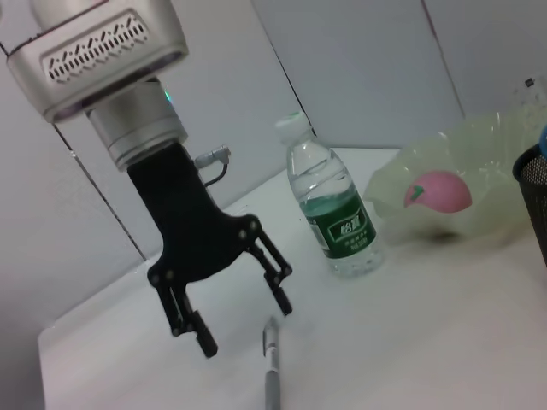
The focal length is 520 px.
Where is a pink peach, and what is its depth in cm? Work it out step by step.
Pixel: (438, 191)
Opposite edges: (407, 192), (469, 192)
Apparent size = 469 - 407 = 62 px
Real size ~ 6.0 cm
Distance from the camera = focal length * real size / apparent size = 520 * 6.0 / 62 = 50.3 cm
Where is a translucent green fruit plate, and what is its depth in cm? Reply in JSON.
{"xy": [487, 153], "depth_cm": 60.4}
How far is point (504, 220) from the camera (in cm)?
49.1
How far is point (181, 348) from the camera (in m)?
0.580
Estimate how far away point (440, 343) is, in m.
0.402
